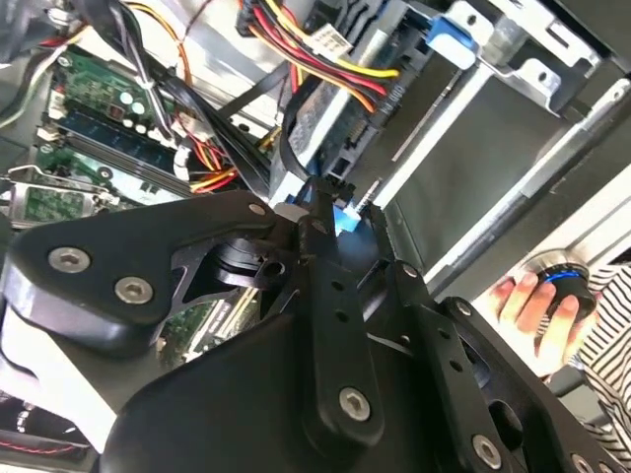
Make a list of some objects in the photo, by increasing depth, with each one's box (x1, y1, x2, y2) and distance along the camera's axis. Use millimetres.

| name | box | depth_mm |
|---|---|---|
| black cable bundle | [73, 0, 269, 198] | 187 |
| green motherboard | [54, 47, 155, 130] | 272 |
| green motherboard | [22, 187, 85, 223] | 324 |

